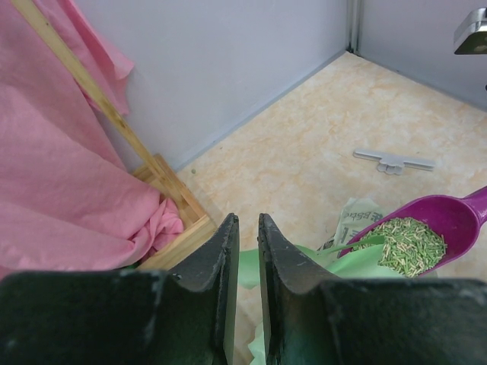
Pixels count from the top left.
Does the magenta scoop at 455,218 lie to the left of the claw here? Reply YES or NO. NO
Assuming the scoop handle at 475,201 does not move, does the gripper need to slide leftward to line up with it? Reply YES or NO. NO
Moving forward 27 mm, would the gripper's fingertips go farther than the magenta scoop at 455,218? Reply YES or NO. NO
